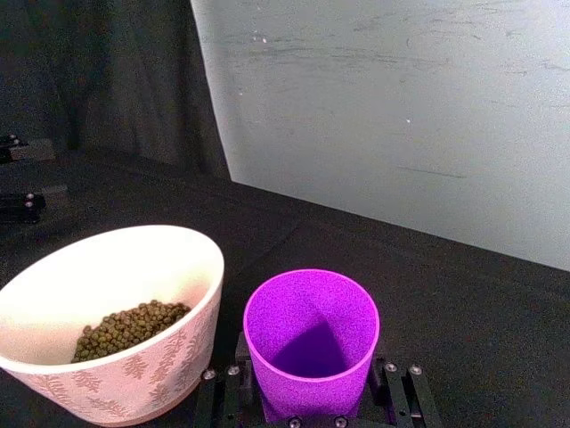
Could you check if the spot at pixel (x=87, y=143) is closer to the camera than 40 cm?
no
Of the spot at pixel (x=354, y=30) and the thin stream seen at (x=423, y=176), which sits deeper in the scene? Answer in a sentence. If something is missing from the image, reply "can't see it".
can't see it
Give a pixel on the cup, and its distance along the optical axis in centimeters. If something is missing from the image, reply "can't see it".
(x=312, y=339), 16.5 cm
At which pixel can you see a cream bowl, and how far away, in centimeters? If something is missing from the image, reply "can't see it".
(x=165, y=369), 18.6 cm
